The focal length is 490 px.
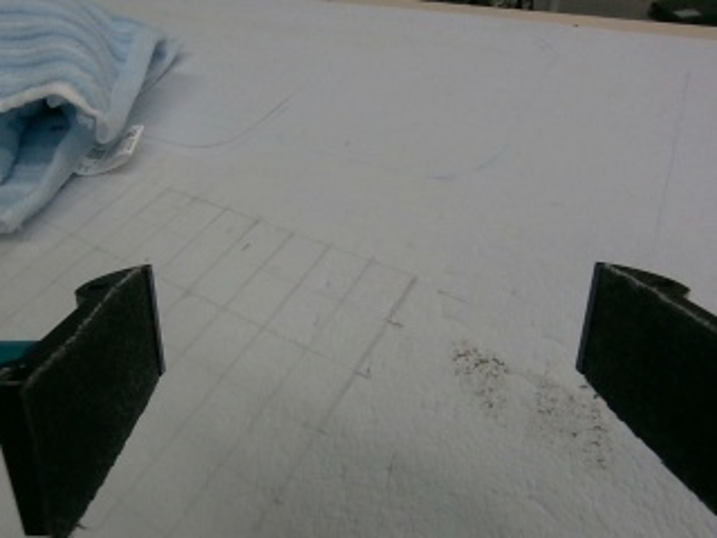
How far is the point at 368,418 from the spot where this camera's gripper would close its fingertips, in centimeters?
5.5

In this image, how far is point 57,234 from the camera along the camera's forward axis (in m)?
0.220

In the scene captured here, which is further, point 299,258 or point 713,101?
point 713,101

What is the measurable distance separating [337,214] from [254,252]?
4.2 cm

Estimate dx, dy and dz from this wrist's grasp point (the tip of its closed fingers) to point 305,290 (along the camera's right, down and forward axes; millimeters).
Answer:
(-20, 0, 78)

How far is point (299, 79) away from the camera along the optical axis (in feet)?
1.033

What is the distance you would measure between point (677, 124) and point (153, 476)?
285 millimetres

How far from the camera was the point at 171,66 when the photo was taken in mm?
344

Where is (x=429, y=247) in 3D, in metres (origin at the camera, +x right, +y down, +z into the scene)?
(0.029, -0.009, 0.205)

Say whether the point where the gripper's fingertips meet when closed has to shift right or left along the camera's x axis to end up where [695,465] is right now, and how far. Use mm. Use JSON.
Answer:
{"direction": "right", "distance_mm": 49}

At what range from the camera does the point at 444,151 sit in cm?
25.2

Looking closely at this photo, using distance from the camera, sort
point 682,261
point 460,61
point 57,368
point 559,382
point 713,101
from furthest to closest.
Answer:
point 460,61 → point 713,101 → point 682,261 → point 559,382 → point 57,368

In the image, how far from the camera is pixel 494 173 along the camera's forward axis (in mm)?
237

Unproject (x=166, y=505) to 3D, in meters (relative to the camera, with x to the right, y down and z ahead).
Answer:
(-0.055, 0.068, 0.135)

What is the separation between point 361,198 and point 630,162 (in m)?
0.127

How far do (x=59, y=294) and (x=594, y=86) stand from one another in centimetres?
30.0

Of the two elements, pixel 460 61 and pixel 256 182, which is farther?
pixel 460 61

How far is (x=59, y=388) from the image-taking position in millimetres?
64

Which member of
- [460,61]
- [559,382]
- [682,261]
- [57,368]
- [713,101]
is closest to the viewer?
[57,368]

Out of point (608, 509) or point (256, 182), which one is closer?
point (608, 509)

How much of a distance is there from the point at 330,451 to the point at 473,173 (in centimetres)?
15.0

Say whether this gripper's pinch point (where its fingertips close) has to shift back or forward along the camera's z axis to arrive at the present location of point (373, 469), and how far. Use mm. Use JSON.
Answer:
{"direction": "forward", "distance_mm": 29}

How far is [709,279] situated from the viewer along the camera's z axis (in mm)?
186

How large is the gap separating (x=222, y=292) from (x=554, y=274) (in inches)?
5.05

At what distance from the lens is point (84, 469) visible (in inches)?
2.67

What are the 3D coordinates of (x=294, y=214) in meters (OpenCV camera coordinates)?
(-0.030, -0.025, 0.223)

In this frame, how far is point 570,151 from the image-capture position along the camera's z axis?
246 mm
